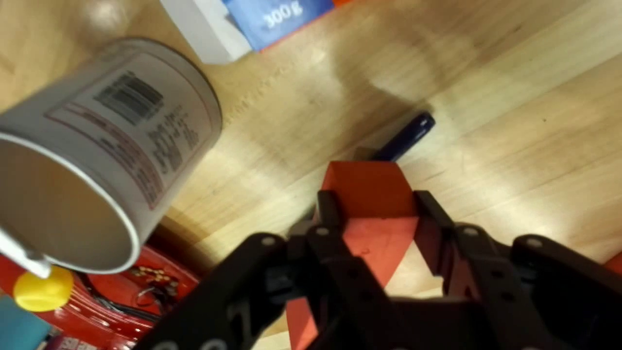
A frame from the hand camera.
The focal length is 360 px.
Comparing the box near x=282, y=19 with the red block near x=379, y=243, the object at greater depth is the red block.
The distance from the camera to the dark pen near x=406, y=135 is 180 mm.
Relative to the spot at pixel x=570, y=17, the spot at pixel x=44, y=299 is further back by 198 mm.
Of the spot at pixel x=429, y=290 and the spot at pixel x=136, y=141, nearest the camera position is the spot at pixel x=136, y=141.
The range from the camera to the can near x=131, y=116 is 142 mm.
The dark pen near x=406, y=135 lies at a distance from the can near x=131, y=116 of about 126 mm.
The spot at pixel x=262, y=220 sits 253 mm from the camera.
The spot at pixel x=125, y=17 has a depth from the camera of 176 mm.
